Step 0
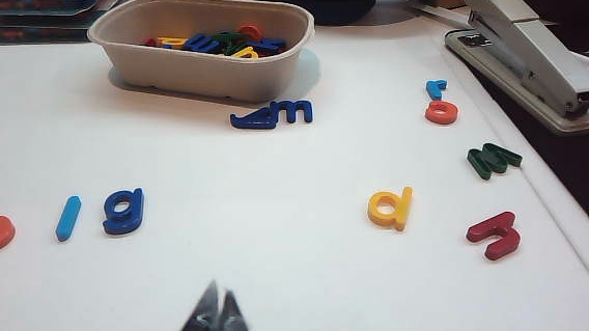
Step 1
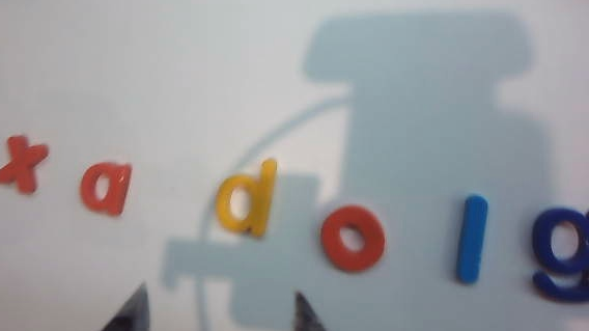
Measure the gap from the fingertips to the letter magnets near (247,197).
0.105 m.
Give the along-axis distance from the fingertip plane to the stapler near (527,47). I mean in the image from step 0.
Approximately 0.274 m.
